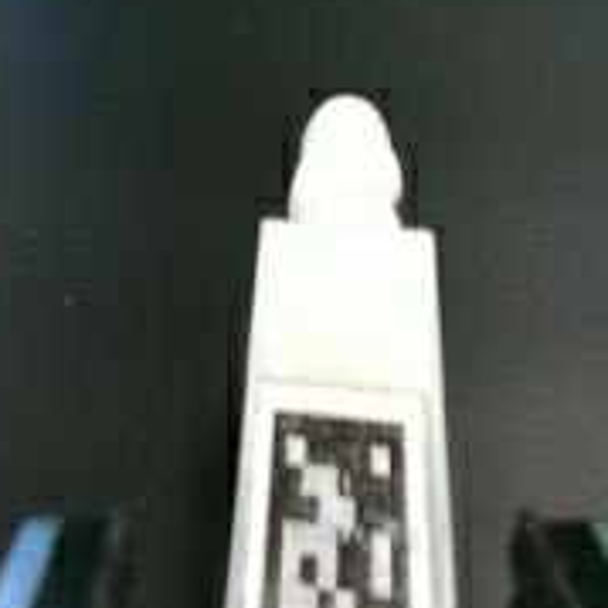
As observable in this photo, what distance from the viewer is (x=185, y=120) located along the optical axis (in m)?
0.153

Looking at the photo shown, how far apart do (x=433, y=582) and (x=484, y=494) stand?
0.142 feet

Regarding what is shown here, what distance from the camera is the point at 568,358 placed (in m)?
0.123

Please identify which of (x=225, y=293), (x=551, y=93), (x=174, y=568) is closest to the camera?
(x=174, y=568)

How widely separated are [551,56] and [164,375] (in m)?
0.123

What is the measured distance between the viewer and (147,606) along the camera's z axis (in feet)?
0.344

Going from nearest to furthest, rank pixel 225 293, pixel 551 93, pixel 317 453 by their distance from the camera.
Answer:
pixel 317 453, pixel 225 293, pixel 551 93

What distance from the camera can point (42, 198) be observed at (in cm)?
14.3

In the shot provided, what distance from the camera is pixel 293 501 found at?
0.078 metres

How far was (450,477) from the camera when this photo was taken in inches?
4.47

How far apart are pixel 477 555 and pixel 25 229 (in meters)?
0.118

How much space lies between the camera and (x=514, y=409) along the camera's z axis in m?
0.119

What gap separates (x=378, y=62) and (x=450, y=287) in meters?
0.050

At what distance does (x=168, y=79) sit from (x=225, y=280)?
0.163ft

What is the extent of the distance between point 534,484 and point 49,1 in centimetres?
16.6

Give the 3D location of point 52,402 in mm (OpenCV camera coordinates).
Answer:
(-57, 13, 121)

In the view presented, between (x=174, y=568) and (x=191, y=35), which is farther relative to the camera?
(x=191, y=35)

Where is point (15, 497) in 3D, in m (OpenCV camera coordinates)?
(-0.061, 0.023, 0.113)

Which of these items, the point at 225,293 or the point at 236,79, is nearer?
the point at 225,293

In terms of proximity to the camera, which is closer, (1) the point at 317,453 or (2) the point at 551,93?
(1) the point at 317,453

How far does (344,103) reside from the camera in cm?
11.8

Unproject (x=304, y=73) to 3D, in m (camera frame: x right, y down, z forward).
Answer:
(0.000, -0.039, 0.160)

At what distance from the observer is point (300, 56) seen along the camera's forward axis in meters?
0.163
